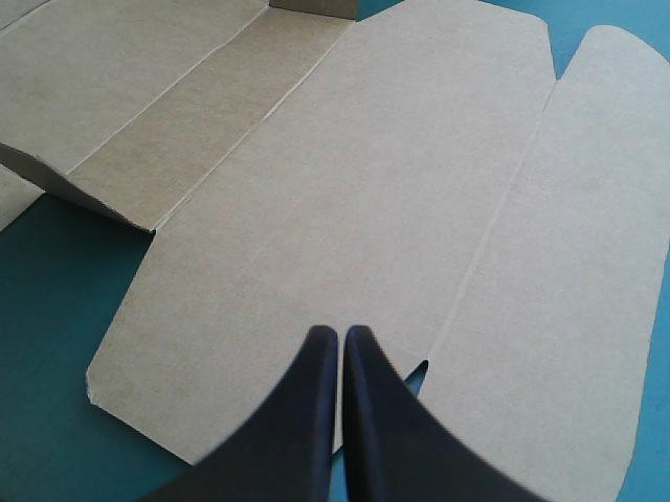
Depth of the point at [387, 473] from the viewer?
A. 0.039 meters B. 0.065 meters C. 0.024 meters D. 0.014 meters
B.
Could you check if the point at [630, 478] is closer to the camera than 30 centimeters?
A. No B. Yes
B.
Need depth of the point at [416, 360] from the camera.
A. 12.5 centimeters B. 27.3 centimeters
B.
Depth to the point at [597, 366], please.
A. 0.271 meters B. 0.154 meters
A.
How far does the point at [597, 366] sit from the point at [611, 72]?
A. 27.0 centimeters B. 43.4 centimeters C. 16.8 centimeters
A.
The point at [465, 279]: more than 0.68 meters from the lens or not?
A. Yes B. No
B.
